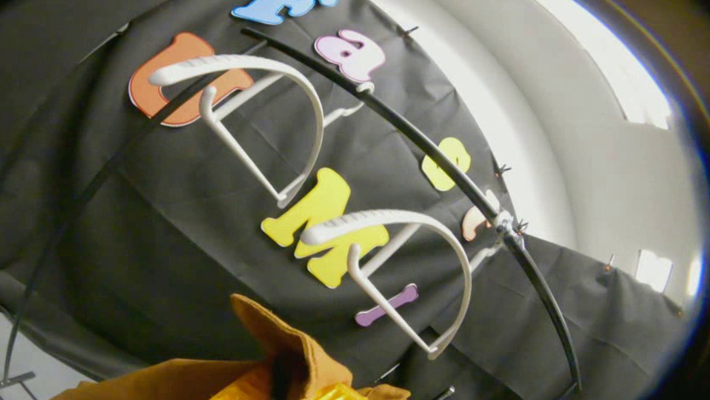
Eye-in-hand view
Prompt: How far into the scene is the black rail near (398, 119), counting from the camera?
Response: I'd estimate 11.4 in.

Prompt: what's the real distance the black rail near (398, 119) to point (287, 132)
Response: Around 17.7 in.

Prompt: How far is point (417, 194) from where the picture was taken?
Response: Close to 34.9 in.

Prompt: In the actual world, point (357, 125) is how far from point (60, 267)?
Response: It comes to 39.8 in.

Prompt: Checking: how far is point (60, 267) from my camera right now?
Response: Its depth is about 15.4 in.

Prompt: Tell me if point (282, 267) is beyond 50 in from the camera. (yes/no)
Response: no

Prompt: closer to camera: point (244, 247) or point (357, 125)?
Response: point (244, 247)

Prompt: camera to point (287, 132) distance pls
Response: It's 26.4 in away.

